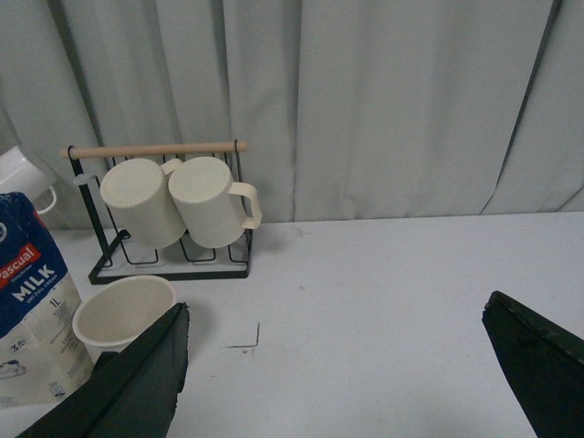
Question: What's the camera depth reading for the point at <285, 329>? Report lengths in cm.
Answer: 43.6 centimeters

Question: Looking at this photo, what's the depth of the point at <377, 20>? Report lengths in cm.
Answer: 45.8 centimeters

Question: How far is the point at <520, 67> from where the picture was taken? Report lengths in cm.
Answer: 48.3 centimeters

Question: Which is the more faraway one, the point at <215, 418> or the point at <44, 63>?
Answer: the point at <44, 63>

